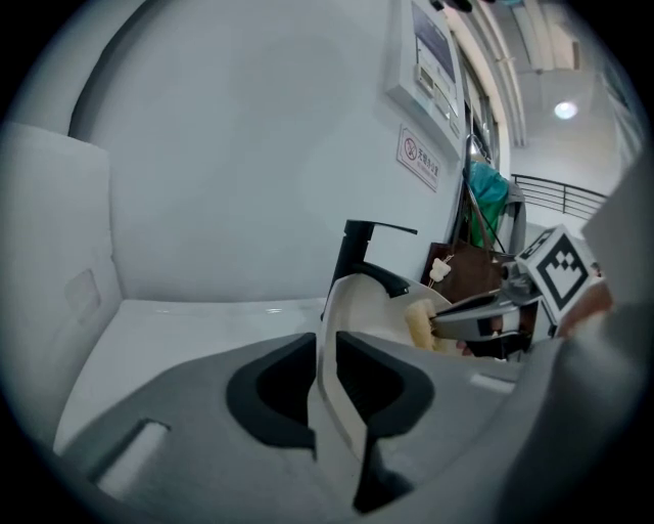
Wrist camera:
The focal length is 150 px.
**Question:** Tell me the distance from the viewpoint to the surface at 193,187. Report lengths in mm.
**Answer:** roughly 175 mm

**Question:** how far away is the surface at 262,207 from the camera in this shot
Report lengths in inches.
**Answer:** roughly 9.4 in

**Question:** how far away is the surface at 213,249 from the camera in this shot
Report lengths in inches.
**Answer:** roughly 8.6 in

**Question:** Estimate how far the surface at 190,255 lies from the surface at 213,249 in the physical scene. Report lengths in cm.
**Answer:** roughly 3.9 cm

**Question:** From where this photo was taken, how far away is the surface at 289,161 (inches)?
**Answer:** roughly 9.2 in

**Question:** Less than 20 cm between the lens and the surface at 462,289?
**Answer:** no

